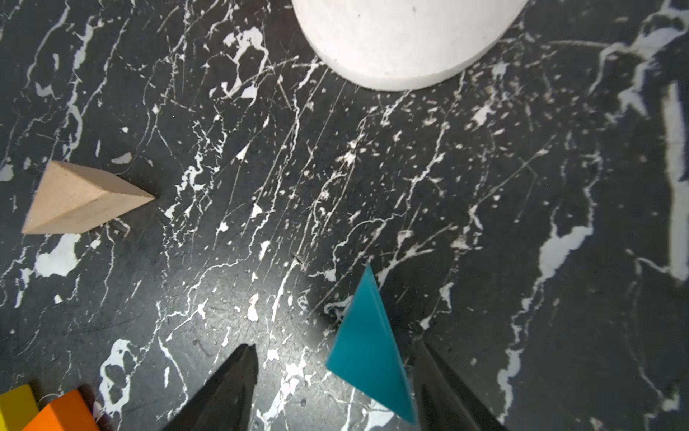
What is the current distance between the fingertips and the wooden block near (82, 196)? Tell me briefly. Estimated at 14.4 centimeters.
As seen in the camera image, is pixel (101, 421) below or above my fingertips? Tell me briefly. In the camera image, pixel (101, 421) is below the fingertips.
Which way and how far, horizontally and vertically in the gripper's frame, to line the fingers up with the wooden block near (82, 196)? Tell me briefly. It's 12.9 centimeters to the left and 4.3 centimeters up.
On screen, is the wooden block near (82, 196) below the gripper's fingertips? No.
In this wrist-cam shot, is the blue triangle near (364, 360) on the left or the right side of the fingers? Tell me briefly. I'd say right.
